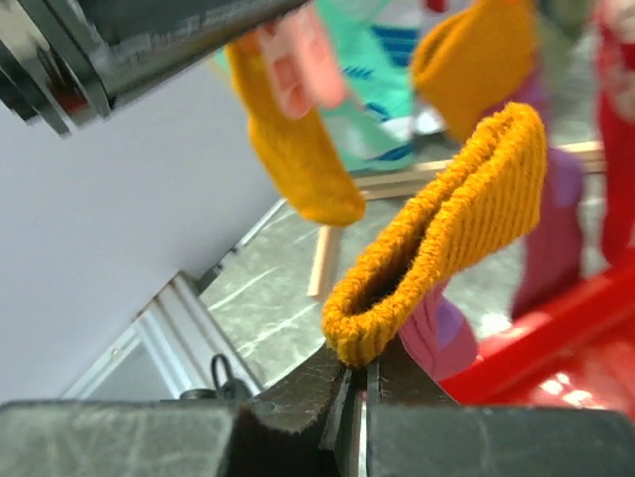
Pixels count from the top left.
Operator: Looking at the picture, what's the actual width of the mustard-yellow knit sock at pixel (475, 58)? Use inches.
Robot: ~2.0 in.
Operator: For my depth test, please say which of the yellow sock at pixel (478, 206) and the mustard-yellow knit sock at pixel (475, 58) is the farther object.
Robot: The mustard-yellow knit sock.
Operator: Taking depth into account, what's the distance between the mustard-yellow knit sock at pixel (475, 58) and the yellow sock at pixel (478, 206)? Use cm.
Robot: ~8.5 cm.
